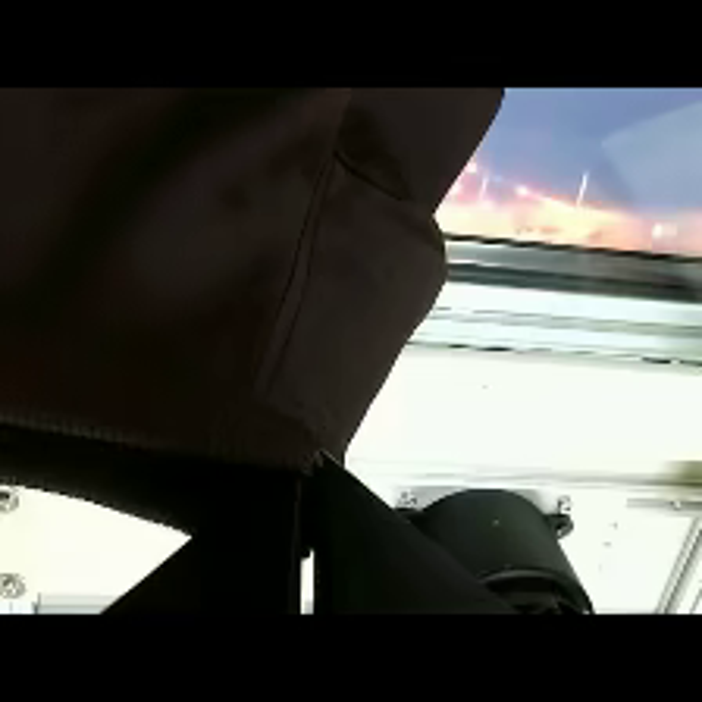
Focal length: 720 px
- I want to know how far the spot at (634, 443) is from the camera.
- 0.453m.
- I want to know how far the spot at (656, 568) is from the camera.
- 0.507m.
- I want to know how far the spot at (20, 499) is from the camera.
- 0.450m.
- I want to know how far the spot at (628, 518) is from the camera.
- 0.482m.
